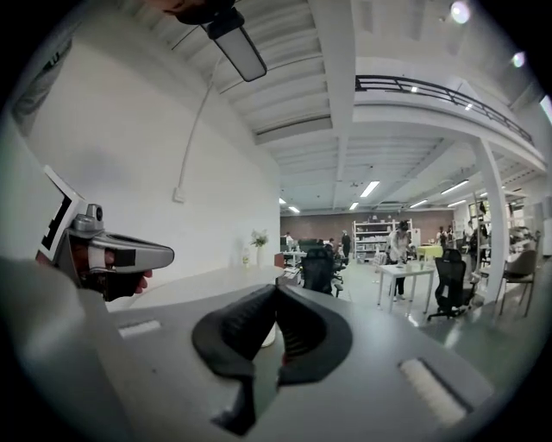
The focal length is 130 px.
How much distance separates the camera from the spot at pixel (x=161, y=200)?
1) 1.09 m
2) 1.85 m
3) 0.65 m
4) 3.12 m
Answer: 3)
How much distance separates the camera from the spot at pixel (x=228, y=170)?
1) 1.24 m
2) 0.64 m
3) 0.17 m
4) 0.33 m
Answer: 1)
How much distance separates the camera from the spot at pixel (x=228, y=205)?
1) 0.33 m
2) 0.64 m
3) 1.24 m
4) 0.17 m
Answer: 3)
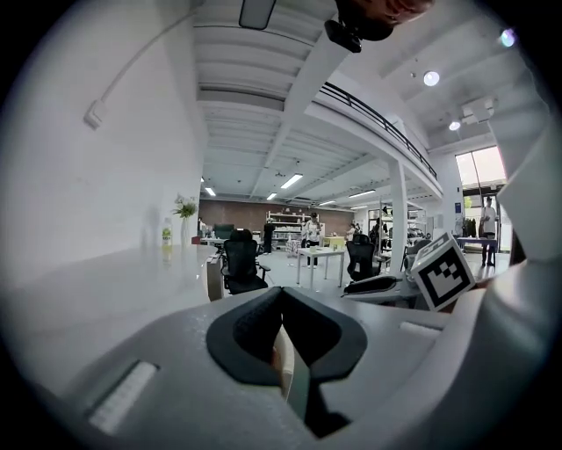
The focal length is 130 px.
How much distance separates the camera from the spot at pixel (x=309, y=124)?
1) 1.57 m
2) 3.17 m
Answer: 1)
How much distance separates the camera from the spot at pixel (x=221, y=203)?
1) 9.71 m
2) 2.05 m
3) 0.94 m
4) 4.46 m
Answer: 4)
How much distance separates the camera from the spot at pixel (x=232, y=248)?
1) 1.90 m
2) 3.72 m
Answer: 1)
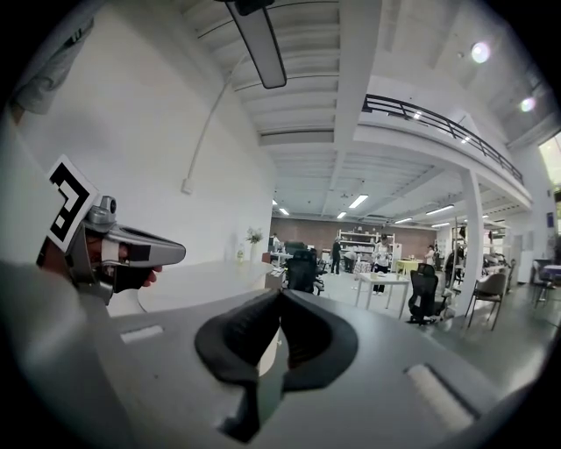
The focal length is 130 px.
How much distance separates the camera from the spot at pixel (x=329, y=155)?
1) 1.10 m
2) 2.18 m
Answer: 2)
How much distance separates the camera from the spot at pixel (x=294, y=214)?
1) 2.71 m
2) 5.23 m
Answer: 2)
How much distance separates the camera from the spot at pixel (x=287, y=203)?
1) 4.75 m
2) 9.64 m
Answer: 1)
